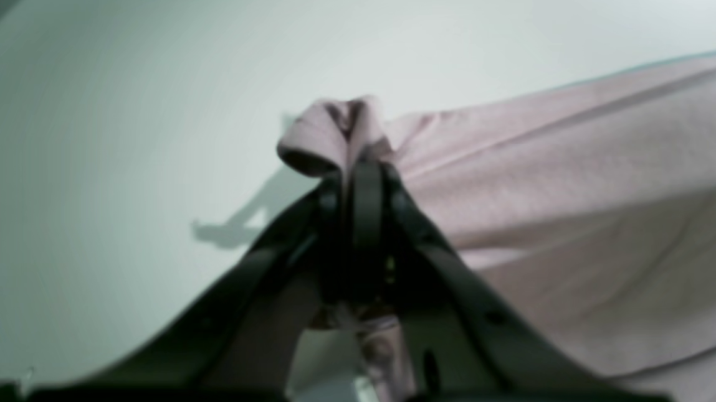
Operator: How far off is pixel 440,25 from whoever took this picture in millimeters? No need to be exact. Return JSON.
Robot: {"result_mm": 230}
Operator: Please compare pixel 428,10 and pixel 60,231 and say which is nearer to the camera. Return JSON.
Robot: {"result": "pixel 428,10"}
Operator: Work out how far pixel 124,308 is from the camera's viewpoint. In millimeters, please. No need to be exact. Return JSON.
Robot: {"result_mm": 290}
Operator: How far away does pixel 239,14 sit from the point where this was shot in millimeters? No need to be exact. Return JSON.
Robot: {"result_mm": 269}
